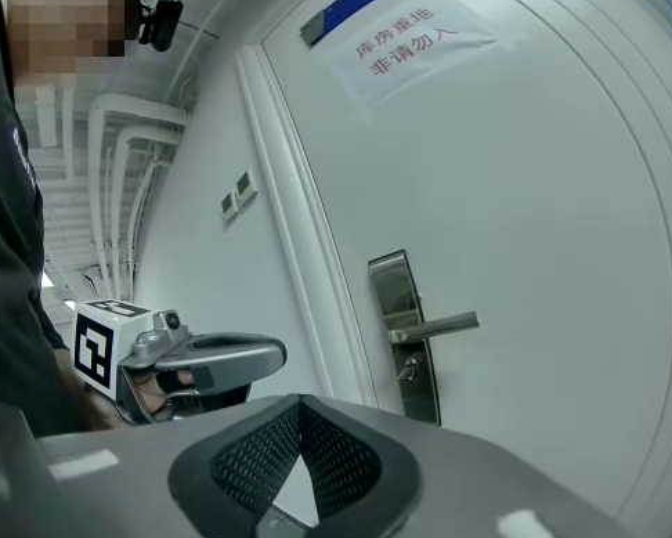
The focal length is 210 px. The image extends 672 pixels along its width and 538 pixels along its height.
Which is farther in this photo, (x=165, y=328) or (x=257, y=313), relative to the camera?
(x=257, y=313)

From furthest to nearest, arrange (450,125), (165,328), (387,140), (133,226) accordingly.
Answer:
(133,226), (387,140), (450,125), (165,328)

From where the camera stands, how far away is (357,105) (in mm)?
381

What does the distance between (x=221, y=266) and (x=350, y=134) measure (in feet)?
1.952

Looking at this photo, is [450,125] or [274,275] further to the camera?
[274,275]

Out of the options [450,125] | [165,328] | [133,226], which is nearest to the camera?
[165,328]

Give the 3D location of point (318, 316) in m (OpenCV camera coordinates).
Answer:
(-0.037, 0.101, 0.441)

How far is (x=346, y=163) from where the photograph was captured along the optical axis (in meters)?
0.408

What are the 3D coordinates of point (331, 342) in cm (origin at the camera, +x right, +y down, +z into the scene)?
(-0.9, 15.6, 42.9)

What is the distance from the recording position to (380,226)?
0.380 metres

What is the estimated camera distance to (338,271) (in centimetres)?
43.0

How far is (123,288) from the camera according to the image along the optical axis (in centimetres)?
256.9

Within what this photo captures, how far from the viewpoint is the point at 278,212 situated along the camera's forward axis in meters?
0.482

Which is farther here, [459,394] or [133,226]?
[133,226]

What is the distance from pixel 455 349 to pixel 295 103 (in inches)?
25.80

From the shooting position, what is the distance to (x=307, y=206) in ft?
1.497

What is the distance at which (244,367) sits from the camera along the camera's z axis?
0.460 ft

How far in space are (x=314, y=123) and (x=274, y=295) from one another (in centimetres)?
43.8

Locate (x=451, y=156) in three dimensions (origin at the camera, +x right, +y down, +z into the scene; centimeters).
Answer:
(18.6, -18.1, 30.4)

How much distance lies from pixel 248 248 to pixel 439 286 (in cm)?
51.6

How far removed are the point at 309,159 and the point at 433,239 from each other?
323mm

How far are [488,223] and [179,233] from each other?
126.7 centimetres

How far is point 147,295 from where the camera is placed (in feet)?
5.591
